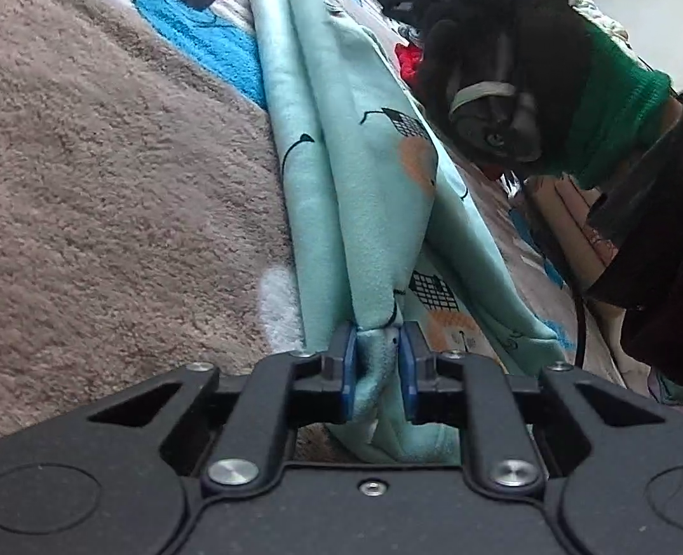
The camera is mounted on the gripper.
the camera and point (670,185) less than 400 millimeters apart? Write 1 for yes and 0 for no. 1
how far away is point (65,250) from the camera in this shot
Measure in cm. Depth: 10.1 centimeters.
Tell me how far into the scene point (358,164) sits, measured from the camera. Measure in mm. I'd say 187 millimeters.
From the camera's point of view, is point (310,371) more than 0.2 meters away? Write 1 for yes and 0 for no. 0
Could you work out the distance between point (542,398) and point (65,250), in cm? Looks like 11.4 centimeters.
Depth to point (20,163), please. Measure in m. It's 0.098 meters away.
